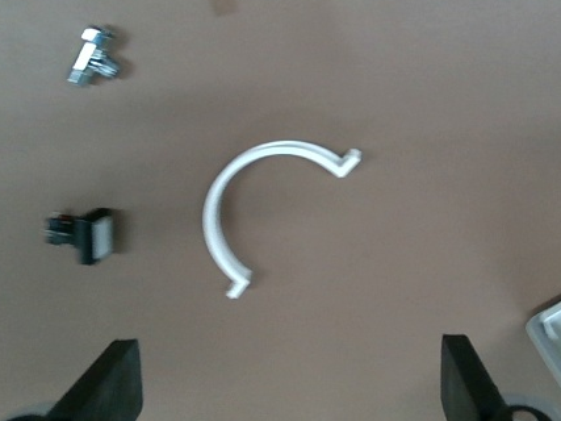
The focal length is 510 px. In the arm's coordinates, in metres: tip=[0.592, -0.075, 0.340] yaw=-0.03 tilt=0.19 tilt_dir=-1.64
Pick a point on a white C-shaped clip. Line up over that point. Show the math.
White C-shaped clip: pixel (213, 211)
Spot straight below the gripper: (317, 121)
Error right in the picture ≈ -0.103 m
Error up in the picture ≈ -0.085 m
Picture right, in the arm's axes = (cos(yaw), sin(yaw)) = (cos(-0.03), sin(-0.03)) = (1.000, -0.030)
Picture up, in the arm's axes = (-sin(yaw), cos(yaw)) = (0.030, 1.000)
Move = error right × picture right + error up × picture up = -0.103 × (1.000, -0.030) + (-0.085) × (0.030, 1.000) = (-0.106, -0.082) m
Goal = tip + move = (0.592, -0.075) + (-0.106, -0.082) = (0.486, -0.157) m
Distance to move = √((-0.106)² + (-0.082)²) = 0.134 m
Lined up before moving (within 0.02 m)? 0.134 ≥ 0.02, so no
